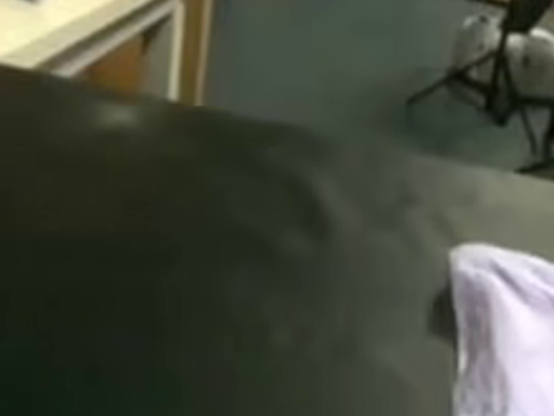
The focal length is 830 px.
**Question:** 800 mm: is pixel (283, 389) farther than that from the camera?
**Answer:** No.

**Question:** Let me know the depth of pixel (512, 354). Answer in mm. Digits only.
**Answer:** 326

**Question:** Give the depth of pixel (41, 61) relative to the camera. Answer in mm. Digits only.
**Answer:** 695

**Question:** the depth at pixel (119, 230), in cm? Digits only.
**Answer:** 41.7

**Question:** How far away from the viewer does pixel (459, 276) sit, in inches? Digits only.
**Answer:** 15.0

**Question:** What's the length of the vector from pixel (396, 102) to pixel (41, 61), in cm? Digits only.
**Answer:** 276.3

